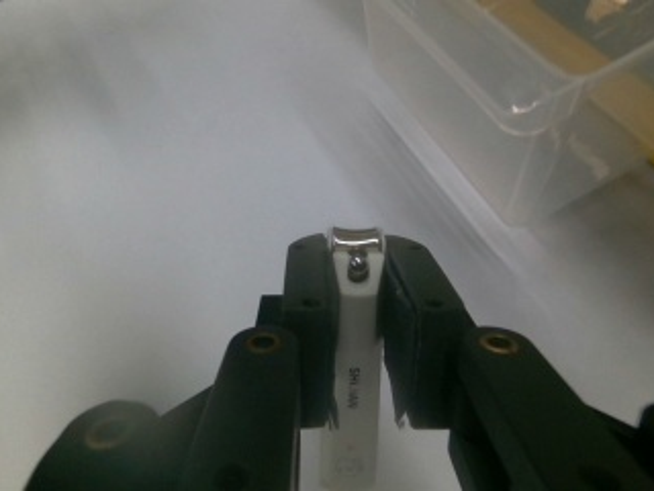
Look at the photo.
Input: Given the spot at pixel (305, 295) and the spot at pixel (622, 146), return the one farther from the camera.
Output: the spot at pixel (622, 146)
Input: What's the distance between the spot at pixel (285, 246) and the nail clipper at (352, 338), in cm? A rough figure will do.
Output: 13 cm
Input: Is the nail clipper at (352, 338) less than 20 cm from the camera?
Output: yep
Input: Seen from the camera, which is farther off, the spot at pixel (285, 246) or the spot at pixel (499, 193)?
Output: the spot at pixel (285, 246)
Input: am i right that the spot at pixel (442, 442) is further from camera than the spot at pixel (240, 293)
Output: nope
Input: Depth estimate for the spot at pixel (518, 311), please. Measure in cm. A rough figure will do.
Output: 18 cm
